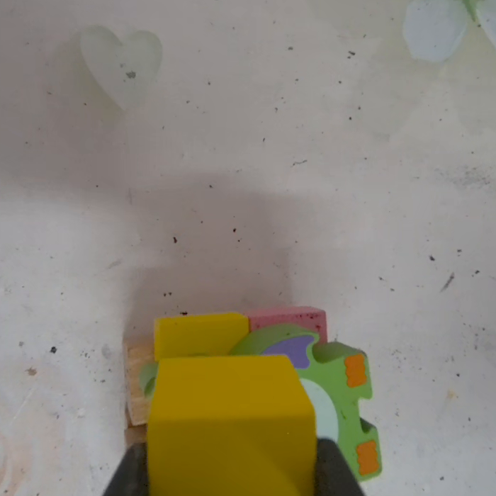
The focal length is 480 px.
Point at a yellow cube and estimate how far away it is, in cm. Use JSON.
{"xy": [233, 418], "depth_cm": 8.4}
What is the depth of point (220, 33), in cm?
21.3
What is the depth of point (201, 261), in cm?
20.2
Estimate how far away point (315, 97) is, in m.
0.22
